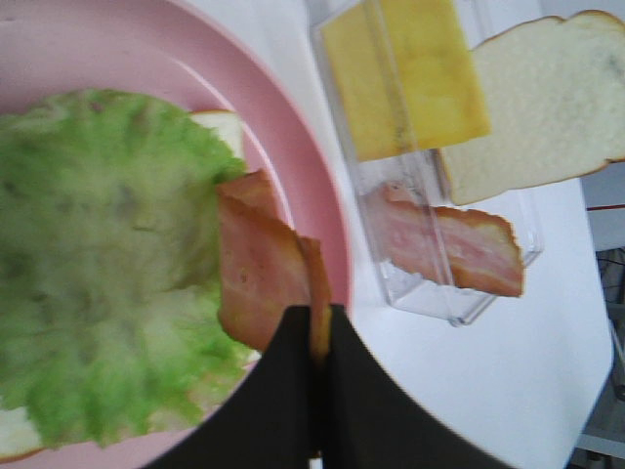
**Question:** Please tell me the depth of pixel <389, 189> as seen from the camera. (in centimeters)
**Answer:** Roughly 27.3 cm

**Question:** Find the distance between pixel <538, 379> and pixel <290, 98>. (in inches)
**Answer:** Roughly 15.0 in

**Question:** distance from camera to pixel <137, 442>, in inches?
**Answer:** Roughly 7.1 in

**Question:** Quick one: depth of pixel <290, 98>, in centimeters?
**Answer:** Roughly 21.1 cm

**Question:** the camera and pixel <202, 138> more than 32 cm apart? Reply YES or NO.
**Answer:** NO

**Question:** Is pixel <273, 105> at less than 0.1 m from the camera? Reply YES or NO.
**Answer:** NO

